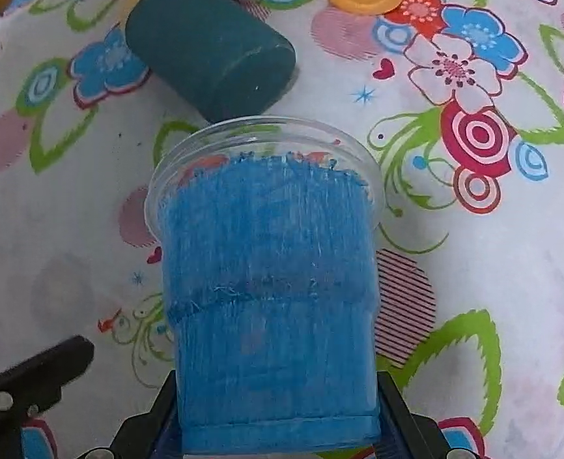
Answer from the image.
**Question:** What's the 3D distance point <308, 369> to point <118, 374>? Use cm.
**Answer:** ~14.8 centimeters.

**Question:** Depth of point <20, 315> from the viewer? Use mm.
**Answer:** ~204 millimeters.

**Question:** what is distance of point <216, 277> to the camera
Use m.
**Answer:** ~0.089 meters.

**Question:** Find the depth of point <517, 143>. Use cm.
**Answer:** ~21.6 centimeters.

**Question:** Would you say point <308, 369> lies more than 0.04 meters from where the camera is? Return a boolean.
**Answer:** True

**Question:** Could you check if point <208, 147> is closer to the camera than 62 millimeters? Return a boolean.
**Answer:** False

